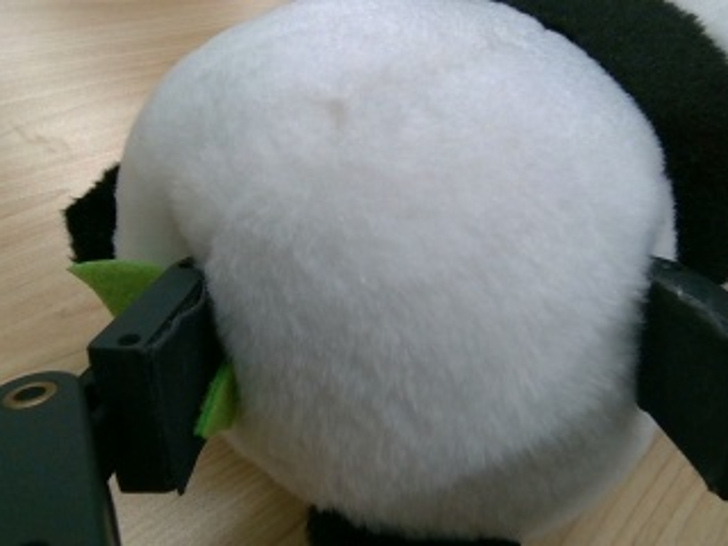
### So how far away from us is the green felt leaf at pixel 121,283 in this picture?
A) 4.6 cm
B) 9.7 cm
B)

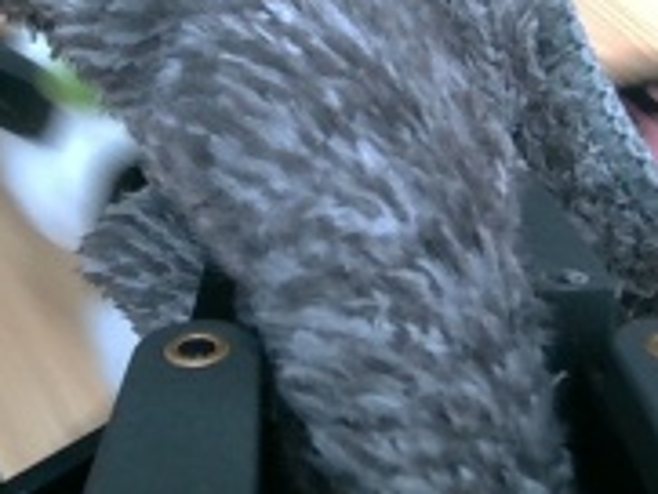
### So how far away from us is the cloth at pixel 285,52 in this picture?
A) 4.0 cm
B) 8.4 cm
B)

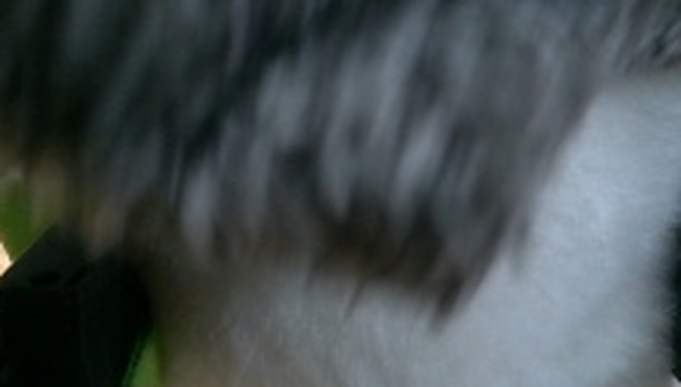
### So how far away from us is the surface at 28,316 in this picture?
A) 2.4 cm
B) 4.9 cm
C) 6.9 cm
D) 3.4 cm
C)

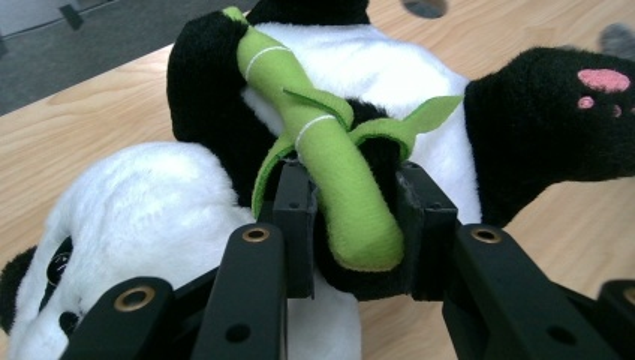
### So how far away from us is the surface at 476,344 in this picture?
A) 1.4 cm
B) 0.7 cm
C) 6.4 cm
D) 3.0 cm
C)

